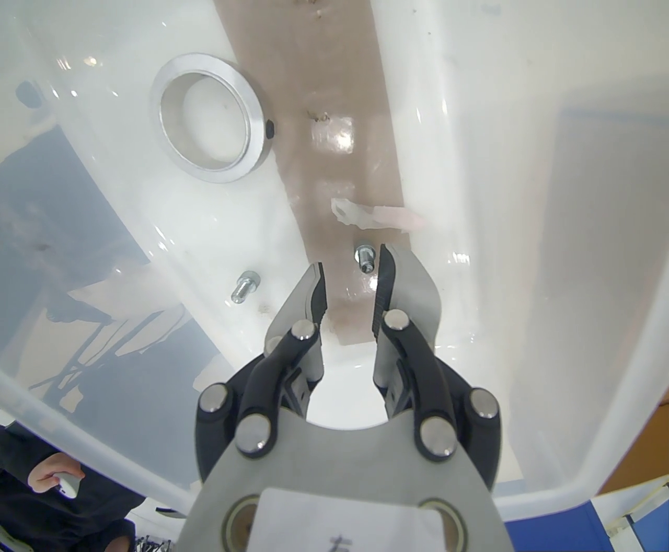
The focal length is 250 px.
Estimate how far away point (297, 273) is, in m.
0.156
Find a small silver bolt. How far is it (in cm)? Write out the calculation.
Location: (363, 257)
Edge pixels: (365, 243), (365, 273)
Span in the image = 273 - 243 = 30 px
Physical span ≈ 1.8 cm
Depth = focal length × physical span / span in the image = 250 × 1.8 / 30 = 15.0 cm
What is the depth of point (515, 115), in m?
0.110
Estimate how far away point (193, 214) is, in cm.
13.5
